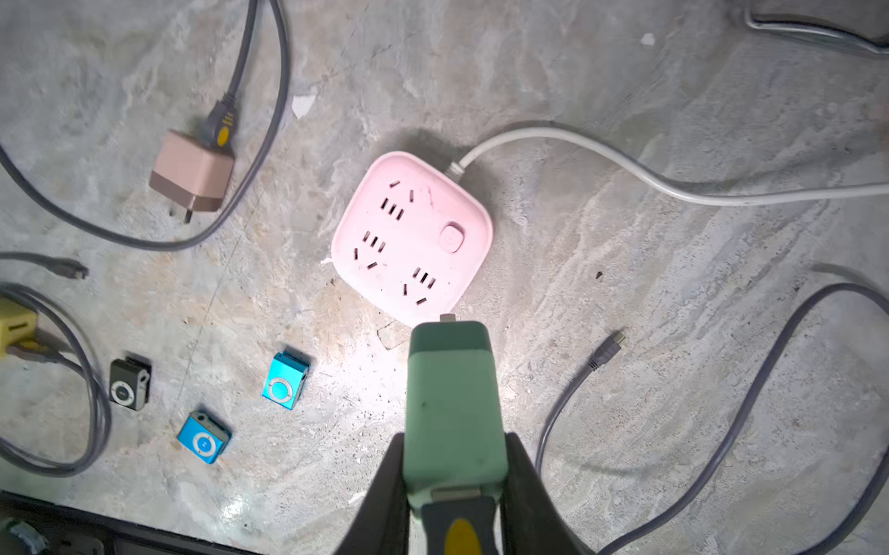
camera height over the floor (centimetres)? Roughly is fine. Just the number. 24
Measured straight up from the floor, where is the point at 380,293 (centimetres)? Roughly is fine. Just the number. 3
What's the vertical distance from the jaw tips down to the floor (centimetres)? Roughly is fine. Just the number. 16
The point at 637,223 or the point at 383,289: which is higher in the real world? point at 383,289
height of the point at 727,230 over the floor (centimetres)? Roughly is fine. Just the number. 0
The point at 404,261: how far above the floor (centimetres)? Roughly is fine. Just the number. 3
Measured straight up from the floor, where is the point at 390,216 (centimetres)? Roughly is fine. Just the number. 3
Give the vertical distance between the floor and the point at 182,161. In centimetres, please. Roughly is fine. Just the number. 3
